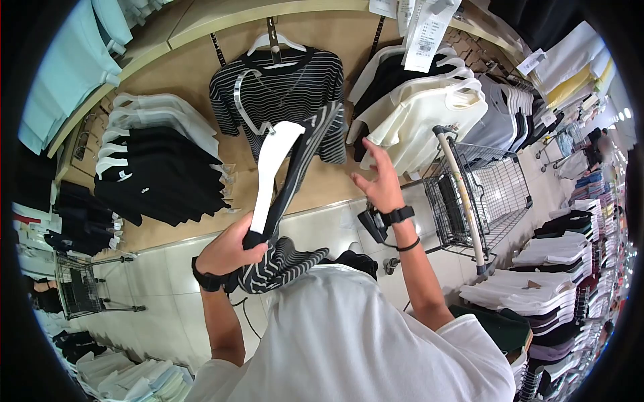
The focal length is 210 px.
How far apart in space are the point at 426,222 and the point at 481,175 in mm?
576

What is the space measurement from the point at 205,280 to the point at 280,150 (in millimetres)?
227

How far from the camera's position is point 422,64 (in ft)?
0.976

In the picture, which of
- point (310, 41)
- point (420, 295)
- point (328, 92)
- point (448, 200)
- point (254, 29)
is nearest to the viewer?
point (420, 295)

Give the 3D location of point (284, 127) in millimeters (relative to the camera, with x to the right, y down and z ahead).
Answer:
(-60, -96, 273)

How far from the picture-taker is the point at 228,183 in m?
1.093

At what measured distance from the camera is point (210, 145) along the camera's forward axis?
0.724 metres

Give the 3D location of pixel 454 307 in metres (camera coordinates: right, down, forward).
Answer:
(0.766, 0.675, 0.936)

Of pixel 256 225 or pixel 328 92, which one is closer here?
pixel 256 225

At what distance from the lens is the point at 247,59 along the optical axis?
0.496 meters

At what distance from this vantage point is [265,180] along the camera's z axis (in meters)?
0.279

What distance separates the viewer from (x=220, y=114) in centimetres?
67.5

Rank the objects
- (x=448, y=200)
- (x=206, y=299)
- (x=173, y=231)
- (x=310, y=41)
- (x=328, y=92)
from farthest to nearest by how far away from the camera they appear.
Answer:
(x=173, y=231) > (x=448, y=200) > (x=328, y=92) > (x=310, y=41) > (x=206, y=299)

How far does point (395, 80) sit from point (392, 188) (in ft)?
1.493

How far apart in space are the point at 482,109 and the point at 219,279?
3.226ft

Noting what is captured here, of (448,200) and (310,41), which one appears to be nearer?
(310,41)

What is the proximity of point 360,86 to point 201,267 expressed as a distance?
83.3cm

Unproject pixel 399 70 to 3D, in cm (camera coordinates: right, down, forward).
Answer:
(24.5, -42.7, 57.5)

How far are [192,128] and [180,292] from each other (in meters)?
1.281

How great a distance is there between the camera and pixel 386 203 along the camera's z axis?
0.360 meters

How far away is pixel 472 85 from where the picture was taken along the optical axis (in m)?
0.472

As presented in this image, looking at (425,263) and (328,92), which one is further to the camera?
(328,92)

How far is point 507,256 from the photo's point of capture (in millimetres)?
1401
